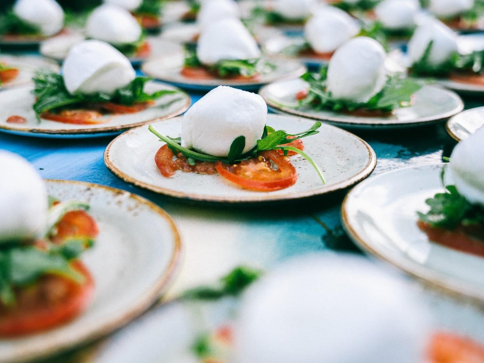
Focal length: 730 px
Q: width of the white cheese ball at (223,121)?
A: ~2.2 in
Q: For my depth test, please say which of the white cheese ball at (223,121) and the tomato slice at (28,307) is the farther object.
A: The white cheese ball
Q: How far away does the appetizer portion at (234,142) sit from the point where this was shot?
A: ~17.7 in
